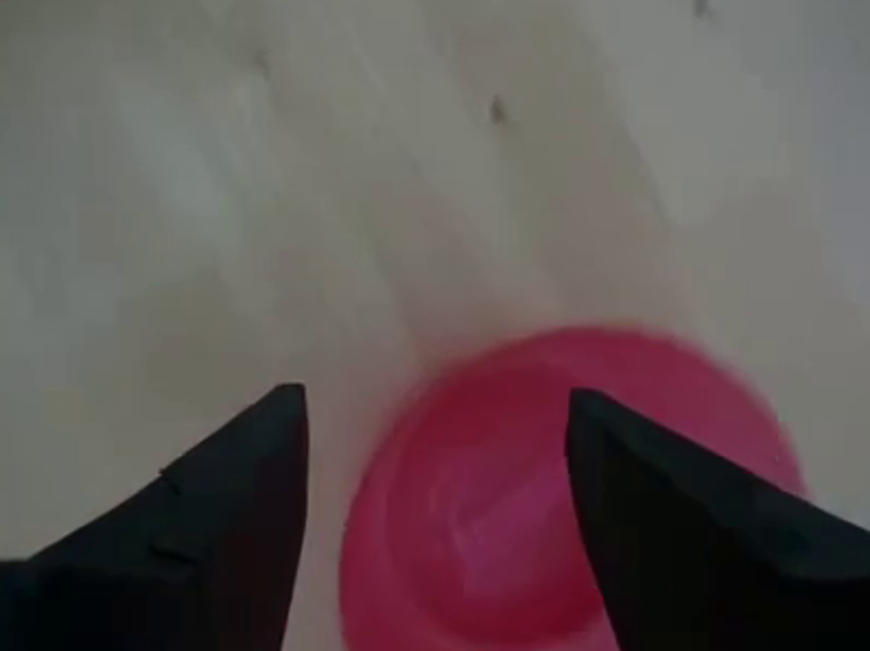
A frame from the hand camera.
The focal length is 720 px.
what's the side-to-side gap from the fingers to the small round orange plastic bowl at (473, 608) 0.9 in to the right
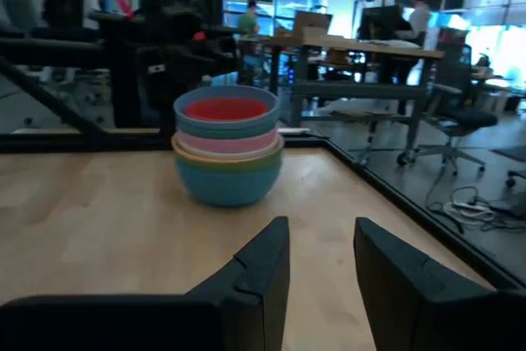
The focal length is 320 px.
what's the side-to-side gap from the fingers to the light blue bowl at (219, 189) 4.3 in to the left
